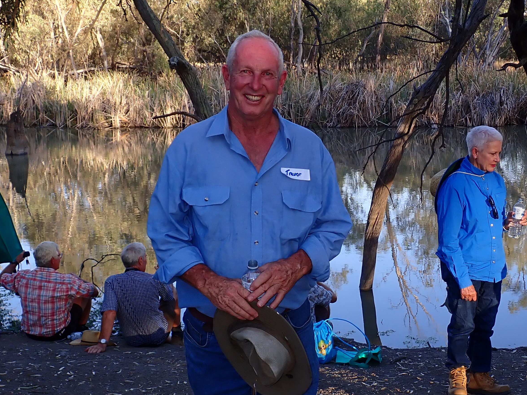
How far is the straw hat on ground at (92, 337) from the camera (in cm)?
585.9
